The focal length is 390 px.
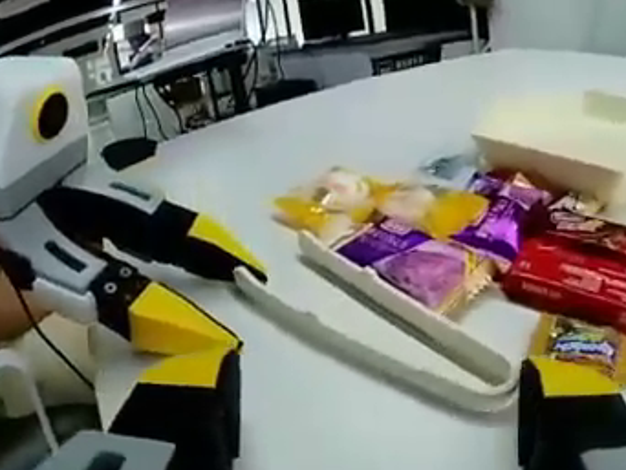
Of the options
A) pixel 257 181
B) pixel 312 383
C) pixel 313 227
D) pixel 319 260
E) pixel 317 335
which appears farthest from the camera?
pixel 257 181

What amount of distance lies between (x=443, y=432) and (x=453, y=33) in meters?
2.777

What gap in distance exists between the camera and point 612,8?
1564 mm

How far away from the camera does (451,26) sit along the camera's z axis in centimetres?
250.8

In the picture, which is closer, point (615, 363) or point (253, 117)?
point (615, 363)

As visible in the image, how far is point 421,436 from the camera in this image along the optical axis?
0.113 m

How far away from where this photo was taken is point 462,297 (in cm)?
15.5

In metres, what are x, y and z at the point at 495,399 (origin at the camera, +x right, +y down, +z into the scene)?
(0.059, 0.058, 0.113)

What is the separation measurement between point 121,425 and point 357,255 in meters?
0.140

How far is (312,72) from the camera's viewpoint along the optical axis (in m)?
2.510

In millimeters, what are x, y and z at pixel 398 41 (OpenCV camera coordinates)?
(496, -1178, 2097)

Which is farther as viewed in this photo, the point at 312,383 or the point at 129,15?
the point at 129,15

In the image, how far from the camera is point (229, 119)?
25.12 inches

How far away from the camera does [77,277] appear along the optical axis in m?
0.152

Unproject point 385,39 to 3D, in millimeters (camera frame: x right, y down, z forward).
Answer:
(436, -1244, 2202)

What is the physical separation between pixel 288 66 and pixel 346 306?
2841 millimetres

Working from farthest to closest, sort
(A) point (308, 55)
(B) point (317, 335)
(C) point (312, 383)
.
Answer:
(A) point (308, 55)
(B) point (317, 335)
(C) point (312, 383)

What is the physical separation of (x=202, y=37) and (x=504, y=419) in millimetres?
865

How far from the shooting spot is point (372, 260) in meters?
0.184

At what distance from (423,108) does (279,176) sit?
238 mm

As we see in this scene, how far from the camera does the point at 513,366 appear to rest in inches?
4.48

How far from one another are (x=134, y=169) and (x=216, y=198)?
0.224 meters

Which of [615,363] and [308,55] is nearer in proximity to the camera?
[615,363]
